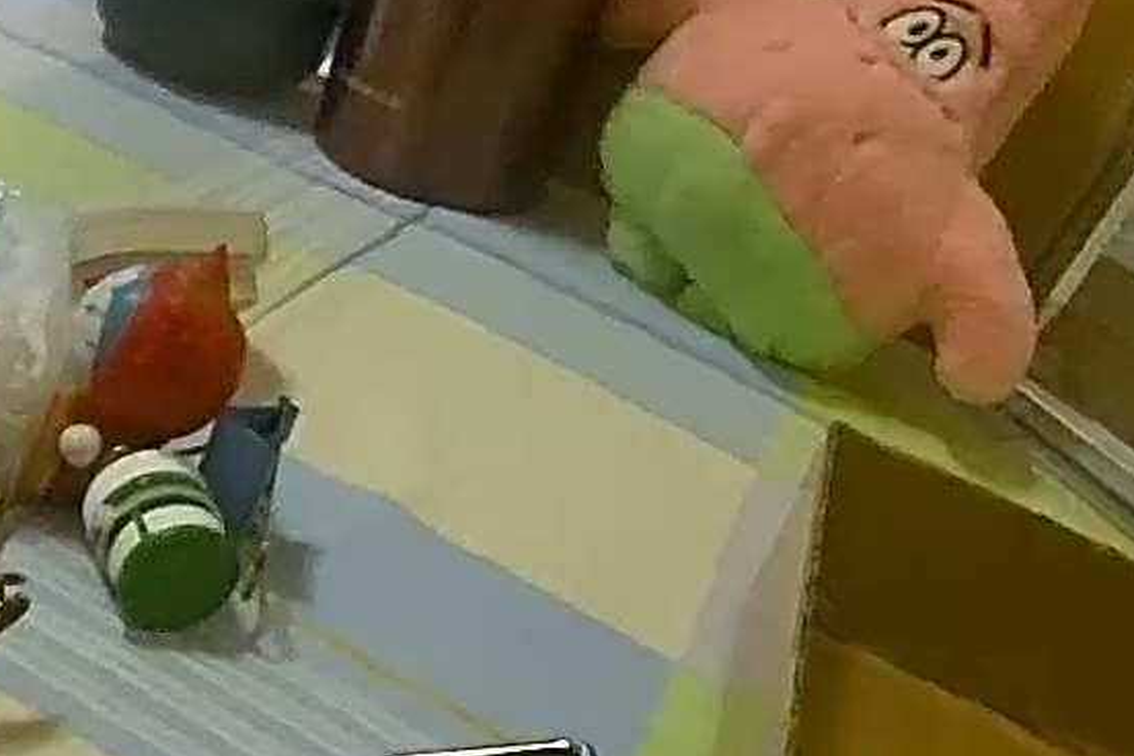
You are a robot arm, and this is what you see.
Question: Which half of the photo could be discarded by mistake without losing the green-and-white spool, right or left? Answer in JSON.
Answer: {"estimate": "right"}

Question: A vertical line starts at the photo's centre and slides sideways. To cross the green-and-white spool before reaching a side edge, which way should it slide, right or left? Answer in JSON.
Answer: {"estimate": "left"}

